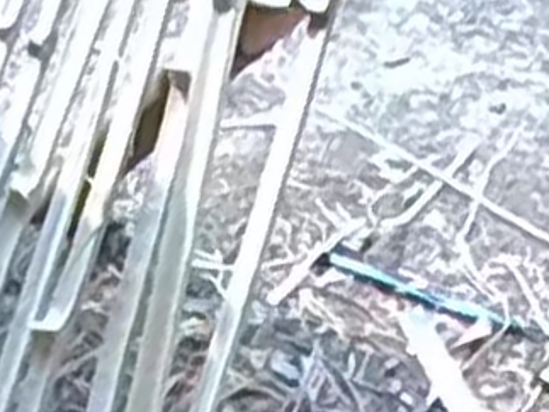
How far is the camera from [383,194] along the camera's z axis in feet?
4.687

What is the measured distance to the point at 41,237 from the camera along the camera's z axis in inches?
45.55

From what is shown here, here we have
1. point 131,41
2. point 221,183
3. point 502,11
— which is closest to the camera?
point 131,41

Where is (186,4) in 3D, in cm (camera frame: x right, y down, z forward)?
(-7.3, -16.7, 108.7)

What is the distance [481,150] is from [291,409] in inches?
17.56

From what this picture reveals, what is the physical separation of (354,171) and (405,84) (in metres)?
0.207

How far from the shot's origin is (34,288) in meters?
1.131

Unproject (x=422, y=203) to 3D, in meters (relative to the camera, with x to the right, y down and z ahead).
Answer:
(0.162, -0.003, 1.413)

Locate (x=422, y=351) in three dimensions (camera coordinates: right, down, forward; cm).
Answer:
(11.7, 11.5, 102.3)

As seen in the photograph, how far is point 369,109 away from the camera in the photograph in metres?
1.577

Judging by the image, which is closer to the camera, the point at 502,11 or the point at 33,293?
the point at 33,293

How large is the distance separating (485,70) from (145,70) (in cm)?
63.7

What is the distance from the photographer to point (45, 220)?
1158 mm

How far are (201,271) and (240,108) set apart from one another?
1.159ft

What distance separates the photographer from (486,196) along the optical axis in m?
1.407

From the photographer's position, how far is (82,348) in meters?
1.250

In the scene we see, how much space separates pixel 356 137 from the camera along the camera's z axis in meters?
1.523

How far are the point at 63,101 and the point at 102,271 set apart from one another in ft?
0.845

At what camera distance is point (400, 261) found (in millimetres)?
1337

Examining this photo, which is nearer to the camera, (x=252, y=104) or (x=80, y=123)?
(x=80, y=123)

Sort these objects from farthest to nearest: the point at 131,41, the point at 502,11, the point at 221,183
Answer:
1. the point at 502,11
2. the point at 221,183
3. the point at 131,41
